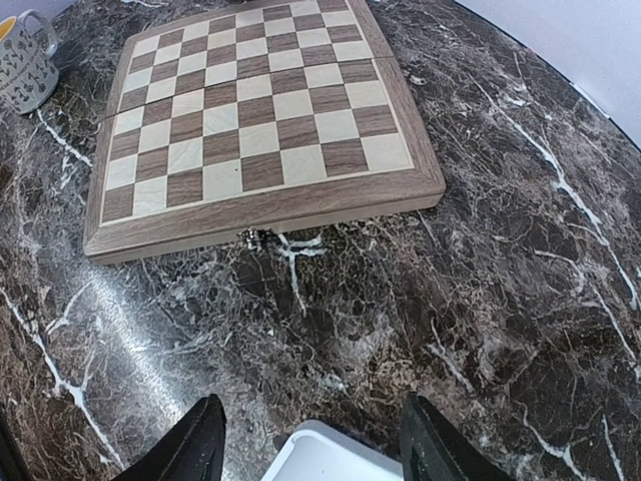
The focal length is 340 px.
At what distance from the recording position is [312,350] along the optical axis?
0.226 meters

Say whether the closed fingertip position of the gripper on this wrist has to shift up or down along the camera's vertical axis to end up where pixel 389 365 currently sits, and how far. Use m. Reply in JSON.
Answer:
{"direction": "down", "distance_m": 0.032}

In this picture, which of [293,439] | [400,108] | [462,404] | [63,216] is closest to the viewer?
[293,439]

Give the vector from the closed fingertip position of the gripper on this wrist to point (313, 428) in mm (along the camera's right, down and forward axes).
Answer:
(1, 57, 87)

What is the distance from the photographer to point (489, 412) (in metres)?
0.200

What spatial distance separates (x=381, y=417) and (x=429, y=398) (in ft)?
0.116

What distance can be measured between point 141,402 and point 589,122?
50.2cm

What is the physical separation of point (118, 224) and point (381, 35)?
0.294m

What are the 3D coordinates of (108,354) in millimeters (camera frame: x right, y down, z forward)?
(-162, 91, 233)

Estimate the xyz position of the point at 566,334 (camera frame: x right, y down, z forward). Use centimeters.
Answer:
(20.0, 7.3, 21.1)

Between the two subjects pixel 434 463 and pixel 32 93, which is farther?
pixel 32 93

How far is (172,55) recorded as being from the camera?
30.7 cm

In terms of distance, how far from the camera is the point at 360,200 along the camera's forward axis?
233 millimetres

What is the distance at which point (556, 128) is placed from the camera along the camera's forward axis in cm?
27.4

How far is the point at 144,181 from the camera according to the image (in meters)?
0.253

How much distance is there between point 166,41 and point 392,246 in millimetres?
326

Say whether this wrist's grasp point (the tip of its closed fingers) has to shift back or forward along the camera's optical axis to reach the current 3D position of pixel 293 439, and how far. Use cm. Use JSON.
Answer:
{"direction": "forward", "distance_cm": 7.8}

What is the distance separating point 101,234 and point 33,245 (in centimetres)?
12.2

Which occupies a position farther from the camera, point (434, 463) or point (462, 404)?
point (462, 404)

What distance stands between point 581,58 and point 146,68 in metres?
0.503

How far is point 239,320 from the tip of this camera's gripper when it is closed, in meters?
0.152

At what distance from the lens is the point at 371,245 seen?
248mm

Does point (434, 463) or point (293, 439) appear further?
point (293, 439)

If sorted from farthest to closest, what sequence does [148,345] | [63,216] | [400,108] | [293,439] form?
[63,216] > [400,108] > [148,345] > [293,439]

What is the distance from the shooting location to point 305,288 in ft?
0.790

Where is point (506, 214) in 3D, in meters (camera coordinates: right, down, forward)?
(0.158, -0.021, 0.248)

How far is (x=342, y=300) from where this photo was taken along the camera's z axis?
23.6 cm
